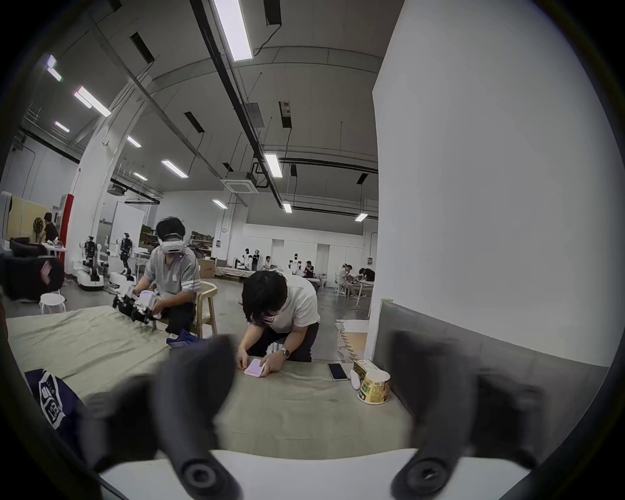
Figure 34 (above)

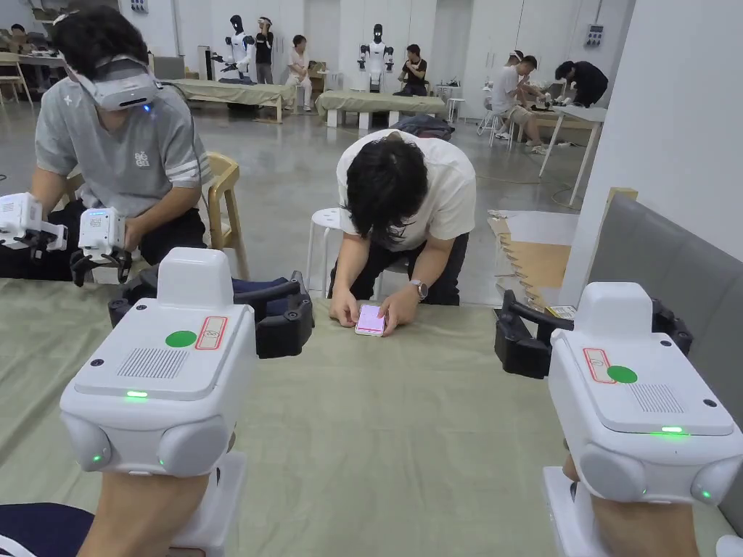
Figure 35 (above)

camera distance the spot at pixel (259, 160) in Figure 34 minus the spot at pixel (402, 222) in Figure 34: 343 cm
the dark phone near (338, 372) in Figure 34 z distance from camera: 79 cm
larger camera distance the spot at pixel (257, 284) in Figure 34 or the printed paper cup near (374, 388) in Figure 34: The spot at pixel (257, 284) in Figure 34
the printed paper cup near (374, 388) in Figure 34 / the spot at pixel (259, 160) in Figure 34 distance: 513 cm
